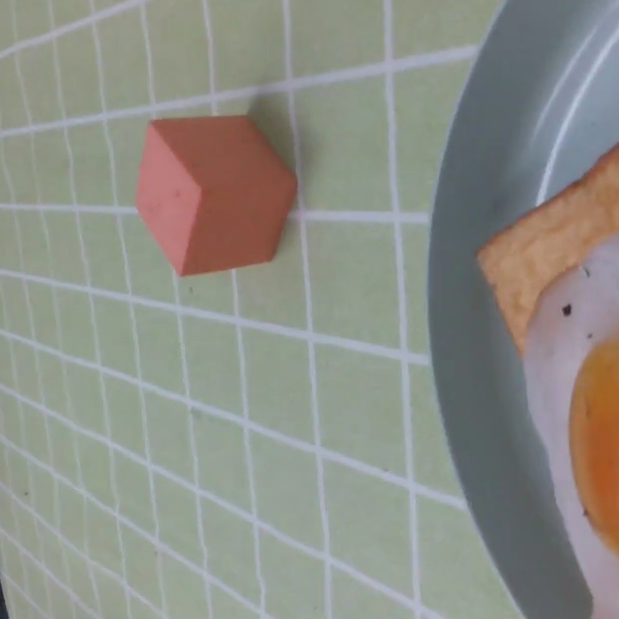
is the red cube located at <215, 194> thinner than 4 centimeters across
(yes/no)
no
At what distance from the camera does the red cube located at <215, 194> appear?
0.271 meters
